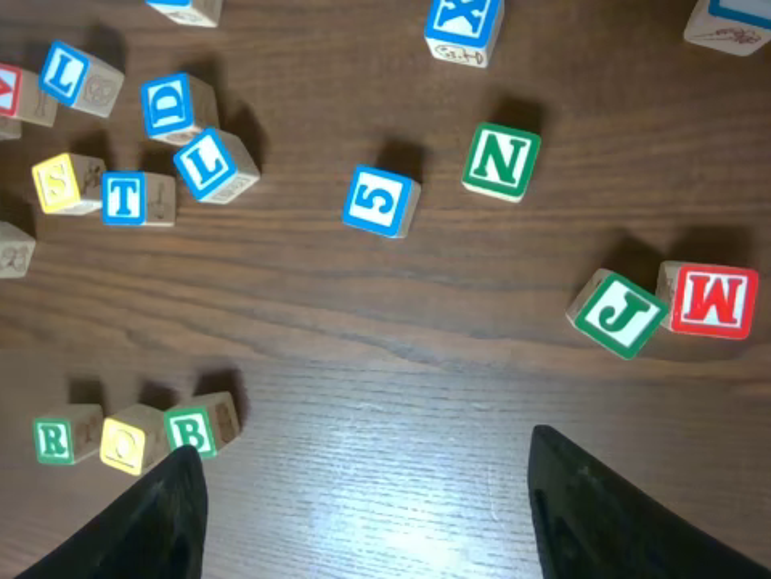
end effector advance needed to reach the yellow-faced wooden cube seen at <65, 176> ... 23.9 cm
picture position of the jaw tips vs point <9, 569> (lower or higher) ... higher
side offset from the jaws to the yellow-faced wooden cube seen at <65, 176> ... left 17.5 cm
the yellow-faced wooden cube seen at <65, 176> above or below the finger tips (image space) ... above
